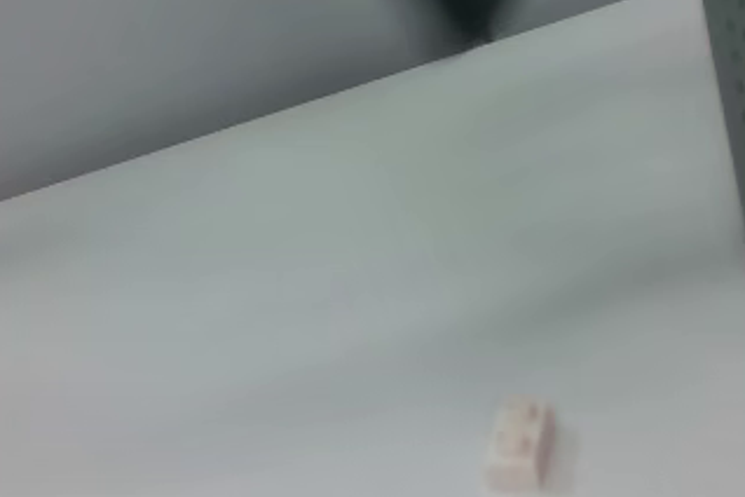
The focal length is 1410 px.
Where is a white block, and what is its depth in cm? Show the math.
Position in the image: (518, 446)
Endpoints: (490, 441), (550, 451)
Size in pixels = sqrt((550 - 490)^2 + (451 - 441)^2) = 61 px
Physical size ≈ 1.9 cm
Distance = focal length * physical size / size in pixels = 1410 * 1.9 / 61 = 43.9 cm
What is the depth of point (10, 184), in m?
0.77
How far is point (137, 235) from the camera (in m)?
0.64
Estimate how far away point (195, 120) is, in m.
0.77
